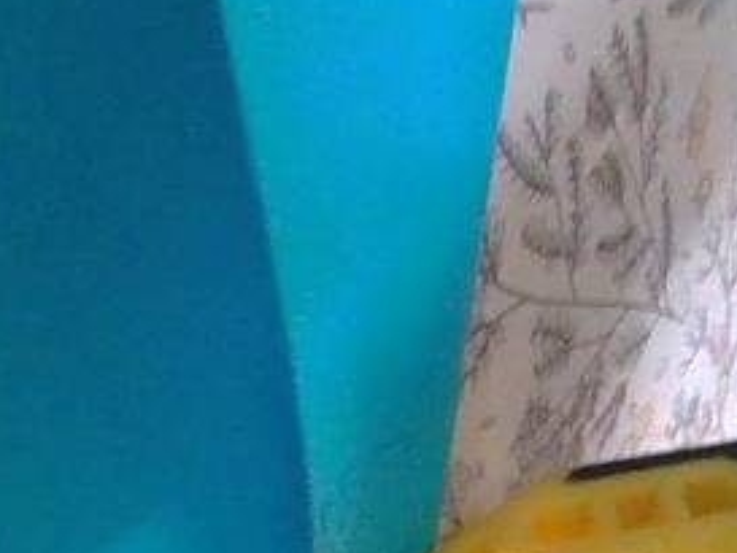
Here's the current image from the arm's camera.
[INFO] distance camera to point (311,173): 119 millimetres
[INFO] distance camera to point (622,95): 186 millimetres
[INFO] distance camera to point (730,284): 270 millimetres
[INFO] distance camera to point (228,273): 111 millimetres
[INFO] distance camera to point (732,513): 153 millimetres
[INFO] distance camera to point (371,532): 147 millimetres
